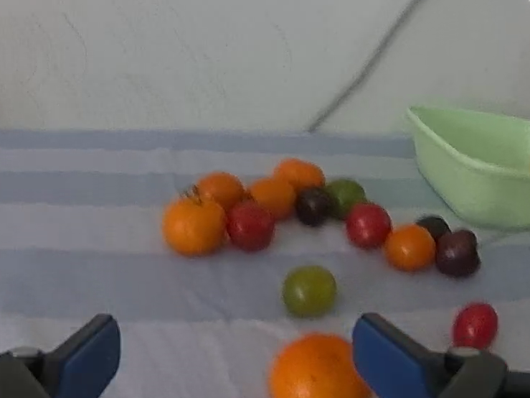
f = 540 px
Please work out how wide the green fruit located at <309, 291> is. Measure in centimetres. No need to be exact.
3 cm.
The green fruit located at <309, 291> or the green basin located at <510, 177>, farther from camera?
The green basin.
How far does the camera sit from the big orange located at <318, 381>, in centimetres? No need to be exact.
19 cm.
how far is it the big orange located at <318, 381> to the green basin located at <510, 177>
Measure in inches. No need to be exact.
9 in.
